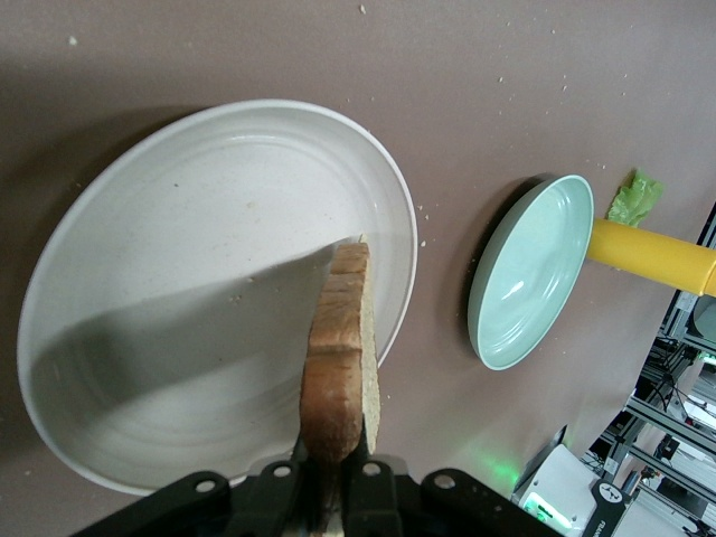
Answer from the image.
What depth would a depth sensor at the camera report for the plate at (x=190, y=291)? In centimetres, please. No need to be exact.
19 centimetres
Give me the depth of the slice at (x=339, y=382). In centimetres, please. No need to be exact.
12 centimetres
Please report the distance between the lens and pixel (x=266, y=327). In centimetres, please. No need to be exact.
23 centimetres
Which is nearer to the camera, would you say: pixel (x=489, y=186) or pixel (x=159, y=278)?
pixel (x=159, y=278)
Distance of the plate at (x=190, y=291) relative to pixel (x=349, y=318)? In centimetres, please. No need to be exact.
9 centimetres
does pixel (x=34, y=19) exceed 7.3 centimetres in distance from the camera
yes
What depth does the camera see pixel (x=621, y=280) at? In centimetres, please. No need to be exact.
74 centimetres
